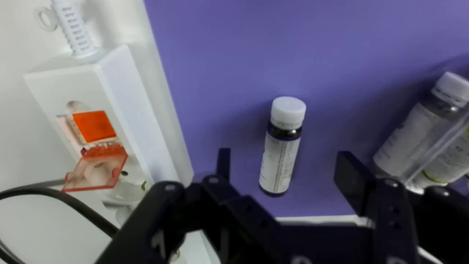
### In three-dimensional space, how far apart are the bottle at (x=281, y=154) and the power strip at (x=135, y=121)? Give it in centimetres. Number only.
10.1

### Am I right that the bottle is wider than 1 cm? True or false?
true

